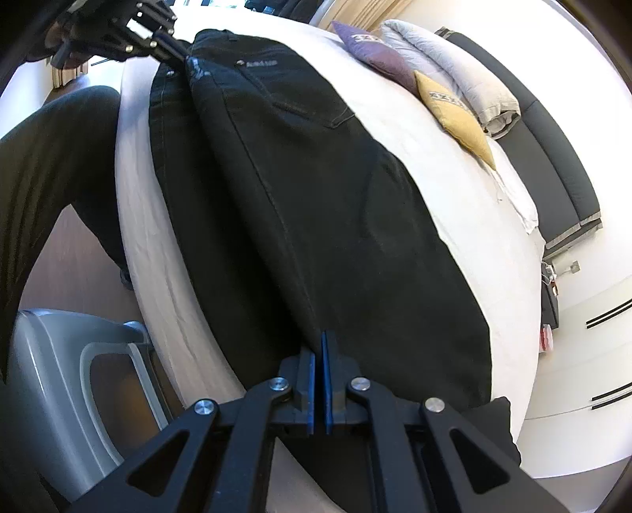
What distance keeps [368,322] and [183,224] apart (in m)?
0.137

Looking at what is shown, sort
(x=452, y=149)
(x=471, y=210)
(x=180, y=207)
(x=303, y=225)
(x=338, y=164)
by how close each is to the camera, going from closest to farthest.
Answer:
(x=180, y=207) < (x=303, y=225) < (x=338, y=164) < (x=471, y=210) < (x=452, y=149)

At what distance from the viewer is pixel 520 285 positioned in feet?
1.666

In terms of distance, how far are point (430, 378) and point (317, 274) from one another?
13.0cm

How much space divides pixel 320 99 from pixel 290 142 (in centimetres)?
9.4

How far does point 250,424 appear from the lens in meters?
0.057

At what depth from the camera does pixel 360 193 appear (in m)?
0.199

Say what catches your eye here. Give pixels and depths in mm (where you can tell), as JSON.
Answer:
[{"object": "black jeans", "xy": [300, 190], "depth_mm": 164}, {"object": "purple cushion", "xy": [379, 51]}, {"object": "yellow cushion", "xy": [454, 111], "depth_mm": 674}, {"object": "grey plastic stool", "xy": [59, 379]}, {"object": "white bed", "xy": [466, 221], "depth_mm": 416}, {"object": "rolled pale duvet", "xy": [462, 71]}]

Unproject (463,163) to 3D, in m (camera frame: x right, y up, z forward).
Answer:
(0.478, 0.353, 0.621)

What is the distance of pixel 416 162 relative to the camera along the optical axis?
0.398 metres

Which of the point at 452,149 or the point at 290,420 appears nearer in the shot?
the point at 290,420

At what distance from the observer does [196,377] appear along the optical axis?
12.8 cm

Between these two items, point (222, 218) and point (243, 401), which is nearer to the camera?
point (243, 401)

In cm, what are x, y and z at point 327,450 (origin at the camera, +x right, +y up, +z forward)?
(0.7, -10.8, 11.9)

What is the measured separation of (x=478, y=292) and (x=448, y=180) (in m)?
0.264

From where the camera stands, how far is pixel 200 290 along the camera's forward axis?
125mm

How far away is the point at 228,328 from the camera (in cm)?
12.6

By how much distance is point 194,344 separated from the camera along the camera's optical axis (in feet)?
0.433
